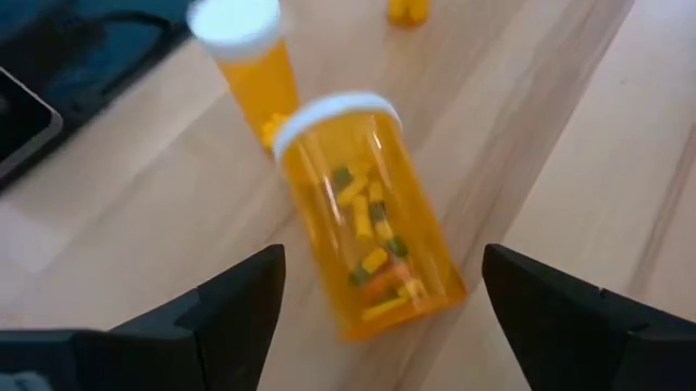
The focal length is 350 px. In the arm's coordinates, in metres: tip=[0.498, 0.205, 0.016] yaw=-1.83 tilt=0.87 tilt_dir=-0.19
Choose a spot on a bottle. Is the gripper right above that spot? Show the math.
Bottle: at (387, 270)
Spot straight below the gripper: (383, 256)
Offset right in the picture ≈ 0.001 m
Offset up in the picture ≈ -0.004 m
Picture right, in the arm's axes = (cos(yaw), sin(yaw)) = (cos(-1.83), sin(-1.83)) = (-0.256, -0.967)
Picture up, in the arm's axes = (-sin(yaw), cos(yaw)) = (0.967, -0.256)
Move = offset right × picture right + offset up × picture up = 0.001 × (-0.256, -0.967) + (-0.004) × (0.967, -0.256) = (-0.004, 0.000) m
Target = tip + move = (0.498, 0.205) + (-0.004, 0.000) = (0.494, 0.205) m
Length of the move = √((-0.004)² + 0.000²) = 0.004 m
Lined up (within 0.02 m)? 0.004 < 0.02, so yes
